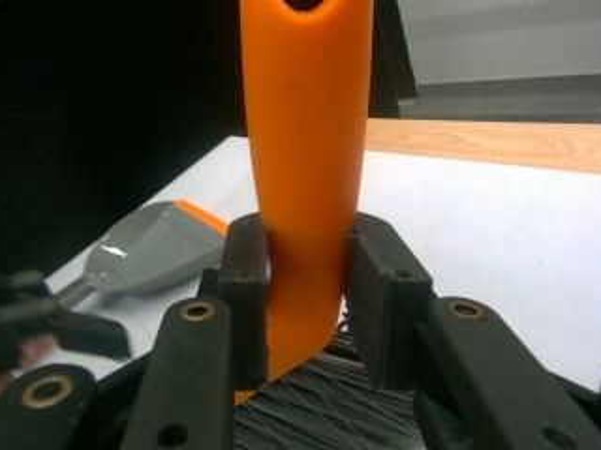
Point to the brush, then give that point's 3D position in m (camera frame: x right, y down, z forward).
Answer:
[305, 141], at (0.001, -0.017, 0.082)

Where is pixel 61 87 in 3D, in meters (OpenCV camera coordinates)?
(-0.409, -0.236, 0.664)

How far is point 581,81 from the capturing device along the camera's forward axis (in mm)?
1561

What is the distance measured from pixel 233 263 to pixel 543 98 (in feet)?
6.010

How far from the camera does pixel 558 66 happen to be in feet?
5.181

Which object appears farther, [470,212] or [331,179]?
[470,212]

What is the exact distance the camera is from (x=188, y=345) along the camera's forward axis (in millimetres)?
61

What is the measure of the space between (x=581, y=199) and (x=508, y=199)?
0.046m

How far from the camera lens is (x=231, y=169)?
56.3 cm

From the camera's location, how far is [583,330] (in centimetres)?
23.4

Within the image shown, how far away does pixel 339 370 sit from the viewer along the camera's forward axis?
263 mm

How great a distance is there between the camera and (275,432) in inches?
9.84

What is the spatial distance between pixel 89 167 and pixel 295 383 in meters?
0.612

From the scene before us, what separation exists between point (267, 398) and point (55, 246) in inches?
23.16

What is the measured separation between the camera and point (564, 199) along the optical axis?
31.1 cm

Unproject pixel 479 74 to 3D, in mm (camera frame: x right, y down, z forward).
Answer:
(738, -626, 1742)

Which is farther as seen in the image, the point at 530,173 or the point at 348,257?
the point at 530,173

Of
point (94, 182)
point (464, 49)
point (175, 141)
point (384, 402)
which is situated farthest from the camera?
point (464, 49)
